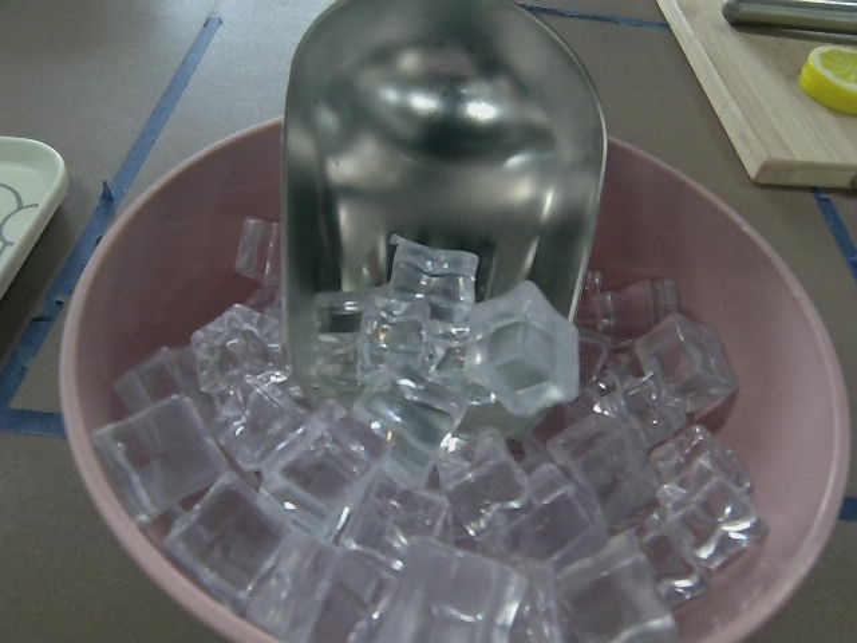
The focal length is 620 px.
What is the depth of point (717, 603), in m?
0.152
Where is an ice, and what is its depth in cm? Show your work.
Location: (162, 458)
Edge pixels: (115, 480), (206, 428)
Size in pixels = √((206 − 115)² + (480 − 428)²) = 105 px
Actual size ≈ 2.6 cm
Distance = focal length × actual size / size in pixels = 620 × 2.6 / 105 = 15.4 cm
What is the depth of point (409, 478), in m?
0.161
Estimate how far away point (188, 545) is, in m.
0.136
